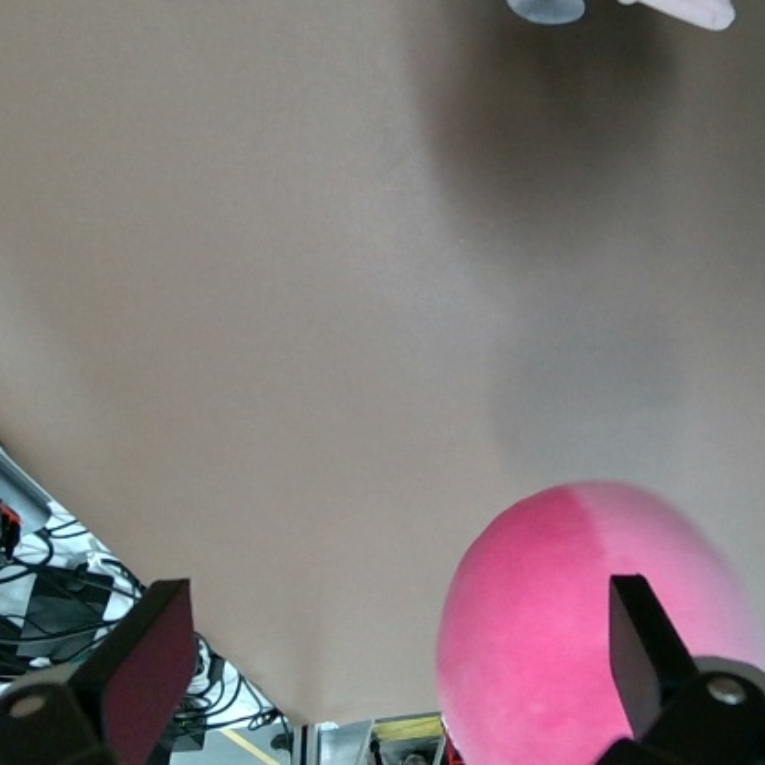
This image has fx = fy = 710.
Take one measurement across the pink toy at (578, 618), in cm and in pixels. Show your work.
Real span ≈ 13.6 cm
Edge pixels: (440, 700), (707, 543)
Span in pixels = √((707 − 440)² + (700 − 543)²) = 310 px
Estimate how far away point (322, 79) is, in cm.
40.1
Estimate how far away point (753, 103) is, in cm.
43.2
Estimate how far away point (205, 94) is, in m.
0.40
